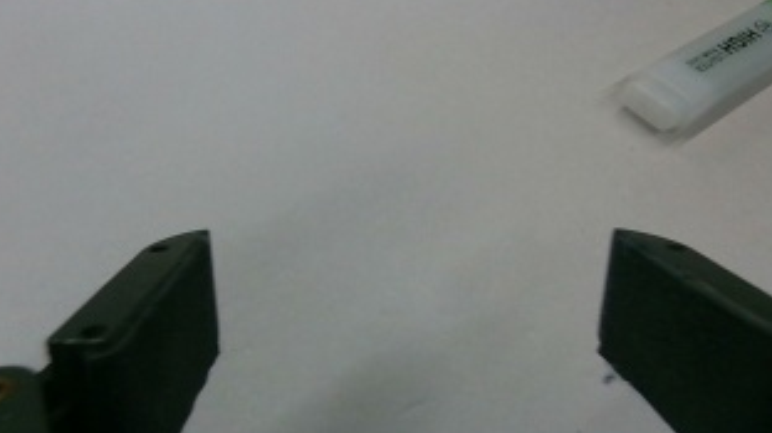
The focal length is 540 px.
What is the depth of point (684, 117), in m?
0.179
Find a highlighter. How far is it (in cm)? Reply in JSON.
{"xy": [746, 50], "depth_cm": 19.0}
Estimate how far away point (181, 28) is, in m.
0.221
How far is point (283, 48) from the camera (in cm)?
21.3
